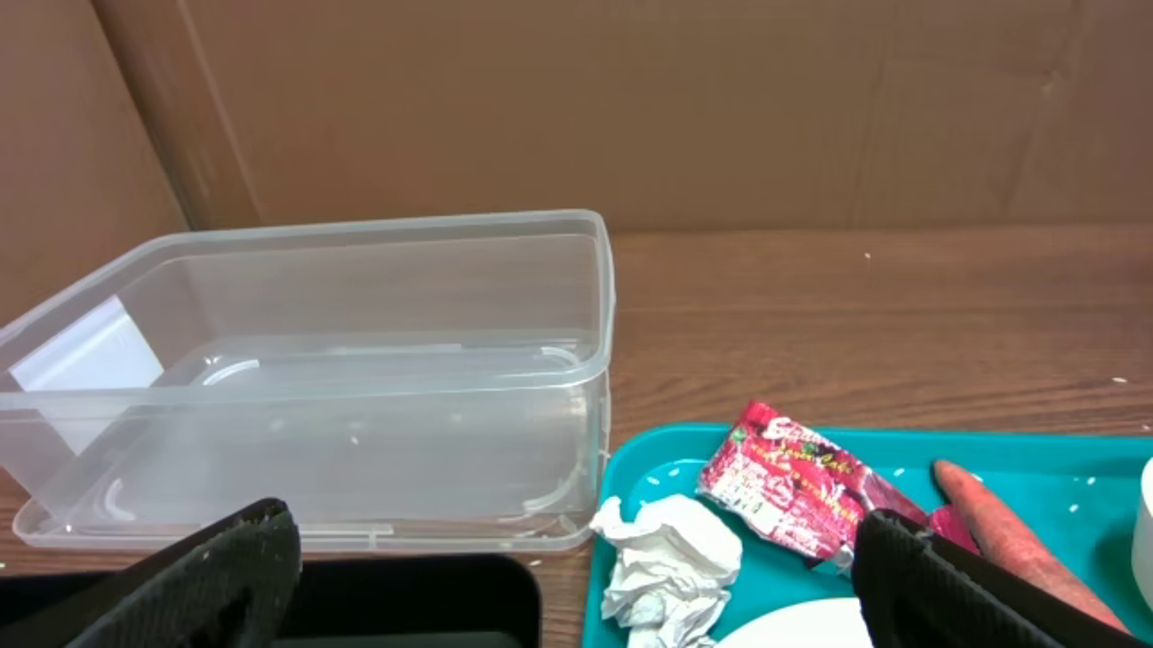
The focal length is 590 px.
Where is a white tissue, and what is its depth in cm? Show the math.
Position in the image: (678, 548)
Edge pixels: (613, 571), (737, 571)
Apparent size = 737 - 613 = 124 px
Physical size ~ 5.1 cm
Distance from the camera = focal length * physical size / apparent size = 590 * 5.1 / 124 = 24.3 cm
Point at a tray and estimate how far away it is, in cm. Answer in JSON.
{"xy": [1067, 477], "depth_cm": 30.2}
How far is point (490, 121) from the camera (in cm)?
58.4
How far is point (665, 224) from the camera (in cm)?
61.8
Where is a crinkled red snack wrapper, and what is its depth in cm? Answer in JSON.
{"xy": [782, 476], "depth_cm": 29.2}
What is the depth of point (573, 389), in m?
0.240
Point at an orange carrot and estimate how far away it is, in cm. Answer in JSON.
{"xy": [1011, 546], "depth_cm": 24.8}
